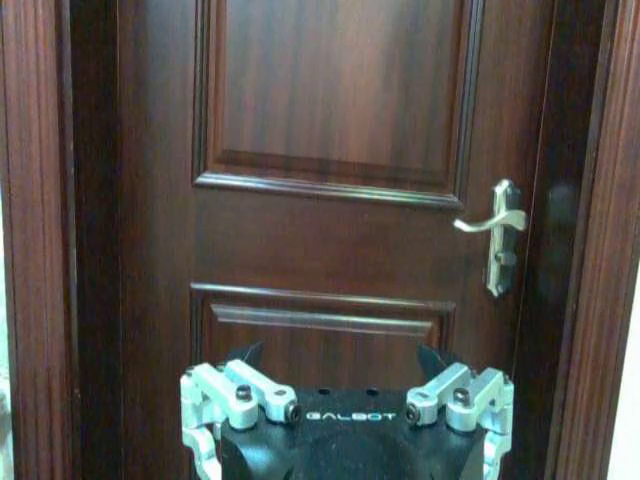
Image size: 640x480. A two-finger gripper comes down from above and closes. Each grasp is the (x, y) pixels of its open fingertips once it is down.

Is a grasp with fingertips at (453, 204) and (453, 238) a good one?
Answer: No

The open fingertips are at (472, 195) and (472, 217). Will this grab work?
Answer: No

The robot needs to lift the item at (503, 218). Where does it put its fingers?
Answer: [[482, 235], [483, 207]]

